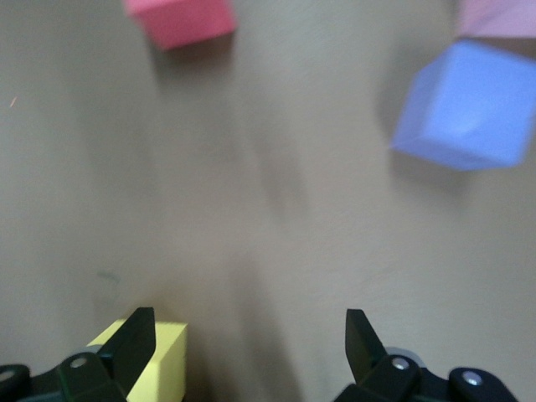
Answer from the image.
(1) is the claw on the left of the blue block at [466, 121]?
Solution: yes
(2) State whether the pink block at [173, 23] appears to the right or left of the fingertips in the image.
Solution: left
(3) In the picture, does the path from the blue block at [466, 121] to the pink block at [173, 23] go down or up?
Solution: up
